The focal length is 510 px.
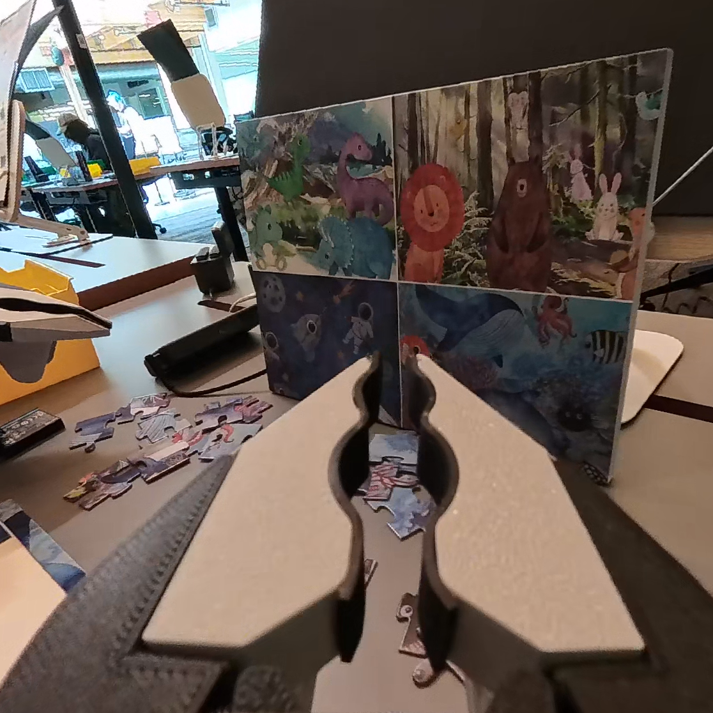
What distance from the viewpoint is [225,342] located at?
0.563 metres

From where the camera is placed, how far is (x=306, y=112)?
36.6 centimetres

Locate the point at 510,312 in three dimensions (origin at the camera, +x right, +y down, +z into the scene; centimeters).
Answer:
(9.3, -2.6, 30.4)

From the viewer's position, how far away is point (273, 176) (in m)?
0.404

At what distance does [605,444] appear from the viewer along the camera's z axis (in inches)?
11.13

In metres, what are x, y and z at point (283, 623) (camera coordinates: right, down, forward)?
(-0.009, 0.034, 0.064)

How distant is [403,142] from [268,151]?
0.400ft

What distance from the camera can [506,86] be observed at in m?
0.274

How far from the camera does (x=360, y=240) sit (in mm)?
366

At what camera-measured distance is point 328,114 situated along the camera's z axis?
14.01 inches

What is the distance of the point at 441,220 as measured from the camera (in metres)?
0.320

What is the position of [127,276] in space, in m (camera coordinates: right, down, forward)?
(-0.371, -0.128, 0.897)

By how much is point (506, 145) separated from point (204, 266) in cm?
59.8

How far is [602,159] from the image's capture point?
0.251 metres
